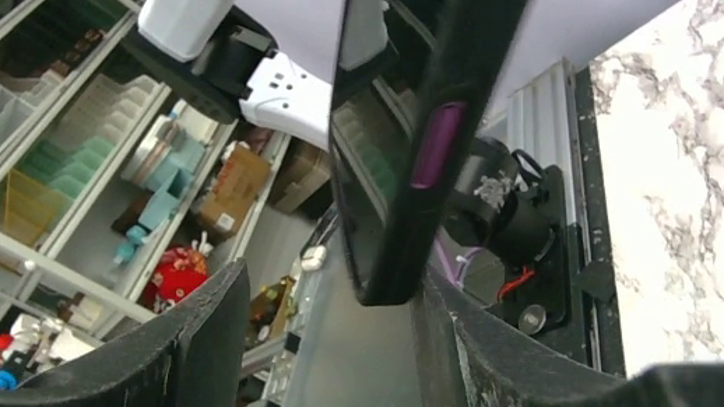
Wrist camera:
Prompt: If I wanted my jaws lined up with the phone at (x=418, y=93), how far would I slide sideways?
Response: Around 17 mm to the right.

